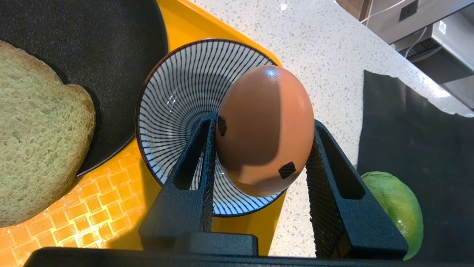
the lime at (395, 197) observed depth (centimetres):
21.9
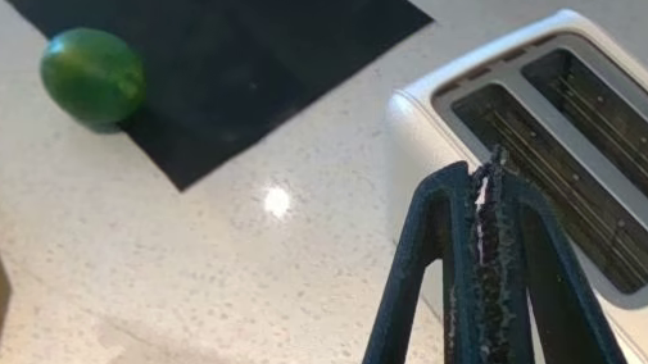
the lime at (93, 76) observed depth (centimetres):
57.4
